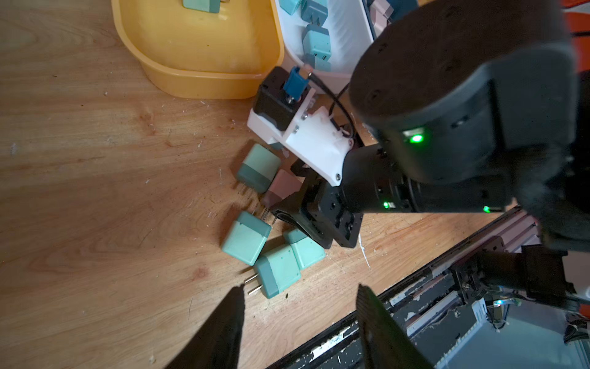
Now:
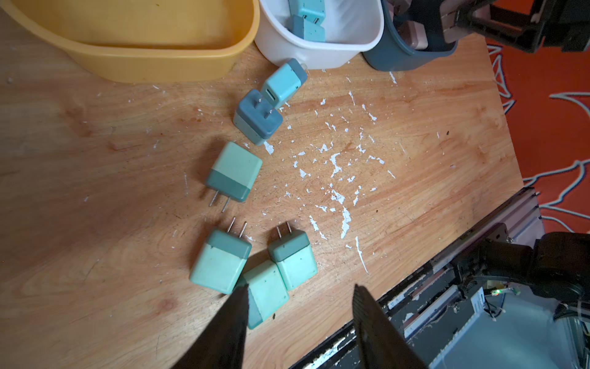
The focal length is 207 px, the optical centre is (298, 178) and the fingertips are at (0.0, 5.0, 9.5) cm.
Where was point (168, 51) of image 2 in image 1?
[216, 74]
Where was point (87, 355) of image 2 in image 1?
[137, 306]
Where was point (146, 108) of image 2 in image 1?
[194, 117]
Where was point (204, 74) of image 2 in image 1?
[239, 94]
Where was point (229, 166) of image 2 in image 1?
[256, 162]
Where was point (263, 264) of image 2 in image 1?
[279, 246]
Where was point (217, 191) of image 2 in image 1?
[245, 183]
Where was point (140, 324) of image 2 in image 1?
[178, 287]
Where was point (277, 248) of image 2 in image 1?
[291, 232]
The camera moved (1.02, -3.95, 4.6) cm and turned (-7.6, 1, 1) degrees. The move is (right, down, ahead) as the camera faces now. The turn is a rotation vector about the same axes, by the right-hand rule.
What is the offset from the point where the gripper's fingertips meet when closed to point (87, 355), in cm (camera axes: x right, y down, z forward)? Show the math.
In image 1: (137, 306)
Lens distortion: small
Without the rotation = (137, 306) rotated by (7.6, -1, -1) degrees = (145, 275)
Shift in y = 275 - 355 = -80 px
Pixels from centre = 275 - 178 = 97 px
Depth = (focal length * move down - pixels from centre * move ahead) / shift = (207 * (-3.95) - 97 * 4.6) / (-80) = (-817.65 - 446.2) / (-80) = -1263.85 / (-80) = 15.8 cm
Right of the camera ≈ -16.1 cm
Down from the camera ≈ 12.6 cm
Offset = (right, down, depth) - fingertips = (-16.1, 12.6, 15.8) - (0.0, 5.0, 9.5) = (-16.1, 7.6, 6.3) cm
Between the fingers? no
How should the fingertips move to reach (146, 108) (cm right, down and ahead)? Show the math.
In image 1: (194, 117)
Lens distortion: small
Without the rotation = (194, 117) rotated by (7.6, -1, -1) degrees = (183, 87)
Shift in x = 183 - 146 = 37 px
Pixels from centre = 183 - 298 = -115 px
Depth = (focal length * move right - pixels from centre * move ahead) / shift = (207 * 1.02 - (-115) * 4.6) / 37 = (211.14 - (-529)) / 37 = 740.14 / 37 = 20.0 cm
Right of the camera ≈ -14.8 cm
Down from the camera ≈ -6.4 cm
Offset = (right, down, depth) - fingertips = (-14.8, -6.4, 20.0) - (0.0, 5.0, 9.5) = (-14.8, -11.4, 10.5) cm
Between the fingers? no
